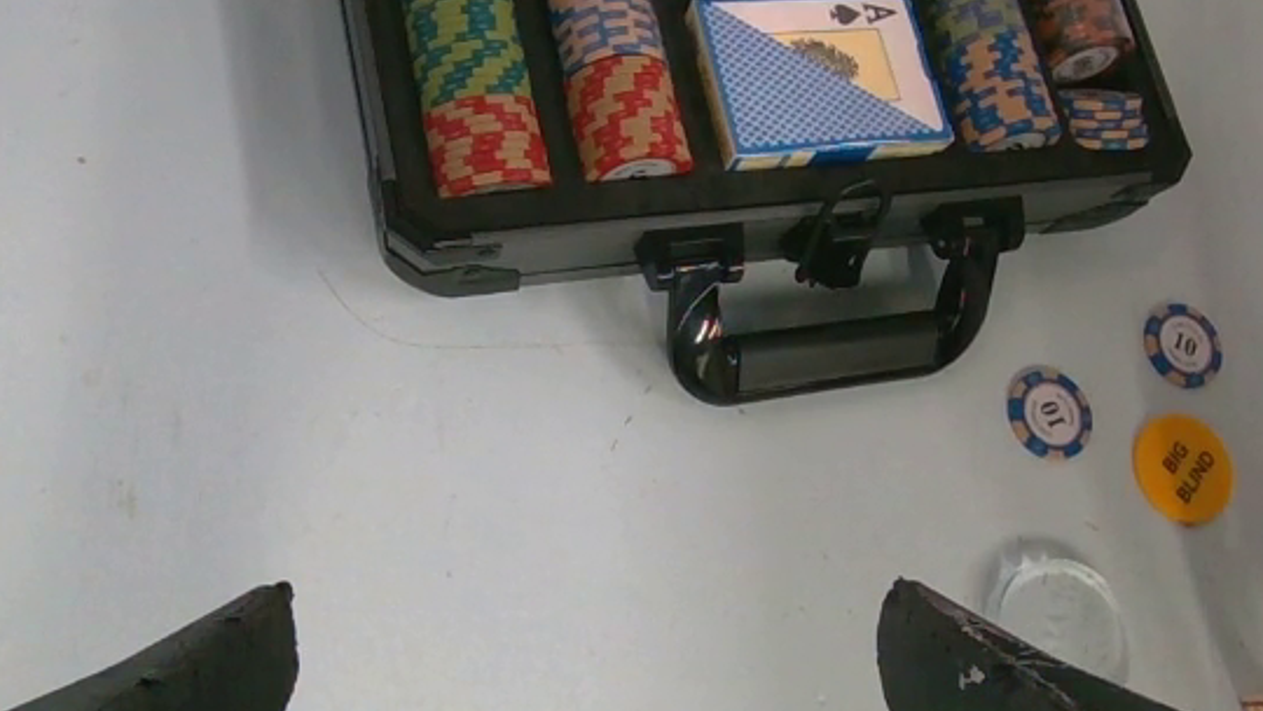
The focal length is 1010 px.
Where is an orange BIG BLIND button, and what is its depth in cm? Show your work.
Position in the image: (1182, 464)
Edge pixels: (1143, 428), (1224, 509)
Span in the image = √((1224 - 1143)² + (509 - 428)²) = 115 px
Physical span ≈ 5.1 cm
Distance = focal length · physical span / span in the image = 1010 · 5.1 / 115 = 44.8 cm
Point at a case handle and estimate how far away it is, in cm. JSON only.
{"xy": [749, 368], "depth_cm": 38.0}
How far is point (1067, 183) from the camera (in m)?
0.396
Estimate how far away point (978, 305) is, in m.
0.402
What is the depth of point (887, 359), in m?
0.395
